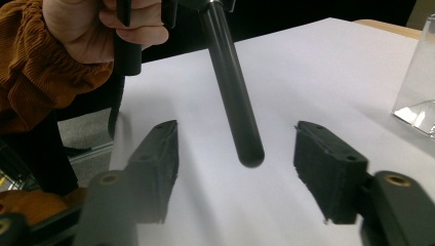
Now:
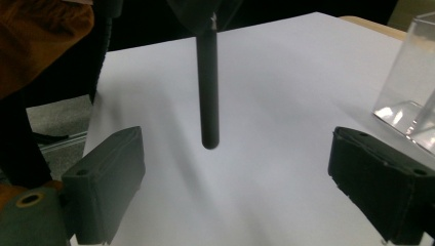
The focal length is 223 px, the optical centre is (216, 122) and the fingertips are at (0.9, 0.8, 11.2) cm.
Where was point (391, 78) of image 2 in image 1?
[409, 77]
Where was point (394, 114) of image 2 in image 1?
[415, 113]
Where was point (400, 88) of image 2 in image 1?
[420, 87]
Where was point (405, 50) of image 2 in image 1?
[421, 49]
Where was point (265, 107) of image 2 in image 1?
[280, 111]
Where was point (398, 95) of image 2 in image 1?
[418, 95]
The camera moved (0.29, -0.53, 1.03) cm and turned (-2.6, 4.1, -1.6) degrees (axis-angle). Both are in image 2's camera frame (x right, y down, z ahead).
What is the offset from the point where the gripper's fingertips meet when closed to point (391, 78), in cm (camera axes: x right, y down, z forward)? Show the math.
Same point in image 1: (409, 77)
Lens distortion: small
Corrected for the turn = (409, 77) rotated by (2.6, -4.1, 1.6) degrees = (386, 74)
Disparity in x = 386 - 391 = -5 px, too small to triangulate
Depth: about 21.0 cm
Right of the camera = (x - centre x) * depth / focal length = (391 - 216) * 21.0 / 223 = 16.5 cm
Down from the camera = (y - centre y) * depth / focal length = (78 - 122) * 21.0 / 223 = -4.1 cm
Offset = (right, down, depth) - fingertips = (16.5, -4.1, 21.0) - (0.9, 0.8, 11.2) = (15.6, -4.9, 9.8) cm
Between the fingers? no
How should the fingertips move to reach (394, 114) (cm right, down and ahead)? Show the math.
Same point in image 1: (415, 113)
Lens distortion: small
Corrected for the turn = (415, 113) rotated by (2.6, -4.1, 1.6) degrees = (389, 109)
Disparity in x = 389 - 394 = -5 px, too small to triangulate
Depth: about 21.6 cm
Right of the camera: about 17.4 cm
Down from the camera: about -0.8 cm
Offset = (right, down, depth) - fingertips = (17.4, -0.8, 21.6) - (0.9, 0.8, 11.2) = (16.5, -1.6, 10.4) cm
Between the fingers? no
